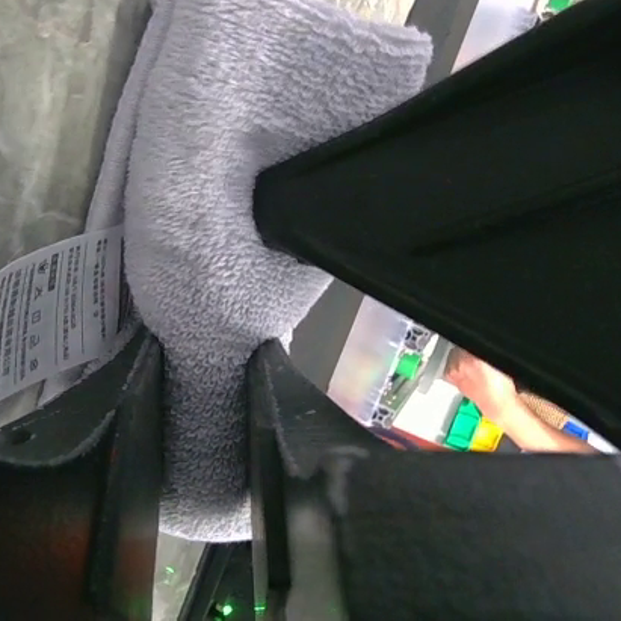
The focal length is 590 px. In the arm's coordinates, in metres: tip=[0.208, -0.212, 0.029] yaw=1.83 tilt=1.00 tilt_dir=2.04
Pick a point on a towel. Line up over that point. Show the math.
Towel: at (253, 70)
Where the gripper would land: (133, 292)
Gap right in the picture ≈ 0.018 m
Gap up in the picture ≈ 0.061 m
Picture right, in the arm's axes = (cos(yaw), sin(yaw)) = (cos(1.83), sin(1.83)) = (-0.256, 0.967)
Picture up, in the arm's axes = (-sin(yaw), cos(yaw)) = (-0.967, -0.256)
Move = gap right * picture right + gap up * picture up = 0.018 * (-0.256, 0.967) + 0.061 * (-0.967, -0.256) = (-0.064, 0.002) m
Goal = tip + move = (0.208, -0.212) + (-0.064, 0.002) = (0.144, -0.210) m
Length of the move = sqrt((-0.064)^2 + 0.002^2) = 0.064 m
Lined up to begin with (within 0.02 m)? 0.064 >= 0.02, so no
